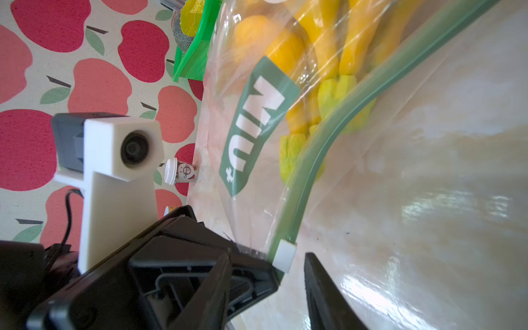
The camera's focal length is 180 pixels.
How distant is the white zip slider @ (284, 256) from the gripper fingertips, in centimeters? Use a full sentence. The gap between the jaw tips and the white zip slider @ (284, 256) is about 1.2 cm.
